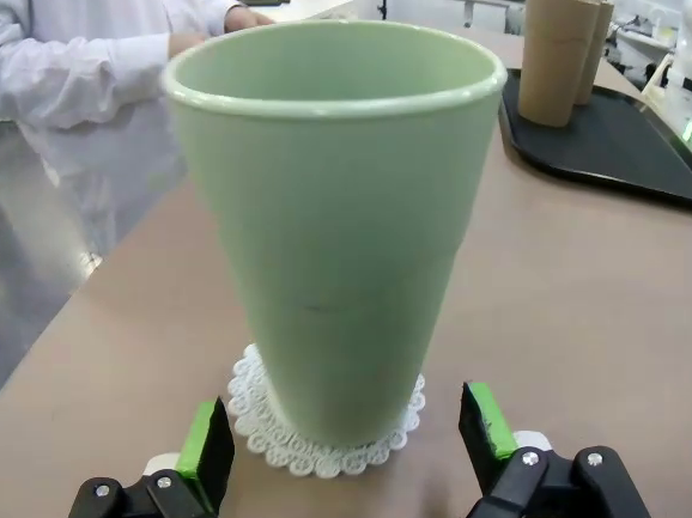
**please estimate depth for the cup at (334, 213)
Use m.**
0.086

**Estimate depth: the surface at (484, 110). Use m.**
0.085

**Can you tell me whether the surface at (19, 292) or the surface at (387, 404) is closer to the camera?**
surface at (387, 404)

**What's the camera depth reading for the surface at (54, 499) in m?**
0.153

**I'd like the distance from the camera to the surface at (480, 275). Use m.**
0.272

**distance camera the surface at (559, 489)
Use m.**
0.084

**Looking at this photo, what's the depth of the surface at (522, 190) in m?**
0.354

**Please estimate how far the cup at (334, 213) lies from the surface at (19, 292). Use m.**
1.928

